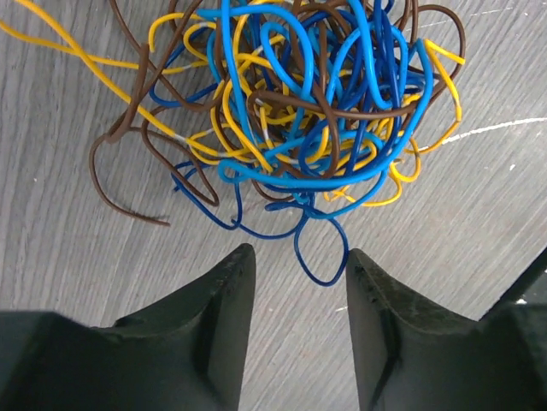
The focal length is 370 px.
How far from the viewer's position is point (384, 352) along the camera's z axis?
0.216 feet

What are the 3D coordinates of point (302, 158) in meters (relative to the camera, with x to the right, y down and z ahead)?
(0.008, -0.012, 0.099)

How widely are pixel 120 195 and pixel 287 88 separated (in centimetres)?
10.4

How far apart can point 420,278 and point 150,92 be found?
0.178 m

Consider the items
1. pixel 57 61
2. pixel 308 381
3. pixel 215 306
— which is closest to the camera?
pixel 215 306

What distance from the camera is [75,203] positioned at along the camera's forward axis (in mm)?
164

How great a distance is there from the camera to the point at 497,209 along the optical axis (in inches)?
7.80

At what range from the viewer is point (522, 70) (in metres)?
0.159

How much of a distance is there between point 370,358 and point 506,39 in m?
0.150

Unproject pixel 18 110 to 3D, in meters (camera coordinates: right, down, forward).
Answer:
(-0.093, -0.034, 0.142)

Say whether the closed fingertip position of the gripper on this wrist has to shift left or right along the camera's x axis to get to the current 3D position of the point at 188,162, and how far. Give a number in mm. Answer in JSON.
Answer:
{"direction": "left", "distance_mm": 46}

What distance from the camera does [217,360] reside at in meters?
0.079

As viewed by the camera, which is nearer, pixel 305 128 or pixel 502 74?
pixel 305 128

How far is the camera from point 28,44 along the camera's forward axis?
0.132 meters

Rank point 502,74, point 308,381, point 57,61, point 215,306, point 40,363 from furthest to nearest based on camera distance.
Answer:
point 308,381 → point 502,74 → point 57,61 → point 215,306 → point 40,363

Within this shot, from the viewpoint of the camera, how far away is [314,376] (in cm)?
25.0

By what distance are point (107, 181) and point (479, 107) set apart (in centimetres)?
16.9

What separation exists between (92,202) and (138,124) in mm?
41

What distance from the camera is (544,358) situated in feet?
0.098

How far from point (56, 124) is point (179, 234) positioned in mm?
66

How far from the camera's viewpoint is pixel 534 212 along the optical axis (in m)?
0.203

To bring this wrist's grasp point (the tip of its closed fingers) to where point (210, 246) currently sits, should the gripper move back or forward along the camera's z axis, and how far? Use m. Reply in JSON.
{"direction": "forward", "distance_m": 0.035}

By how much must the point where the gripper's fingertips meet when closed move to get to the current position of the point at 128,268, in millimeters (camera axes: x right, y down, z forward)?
(-80, 12, 35)

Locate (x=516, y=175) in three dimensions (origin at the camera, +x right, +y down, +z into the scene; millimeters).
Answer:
(131, -16, 188)

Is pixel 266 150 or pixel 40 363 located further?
pixel 266 150

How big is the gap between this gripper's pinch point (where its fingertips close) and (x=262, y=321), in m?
0.084

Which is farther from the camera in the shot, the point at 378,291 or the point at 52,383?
the point at 378,291
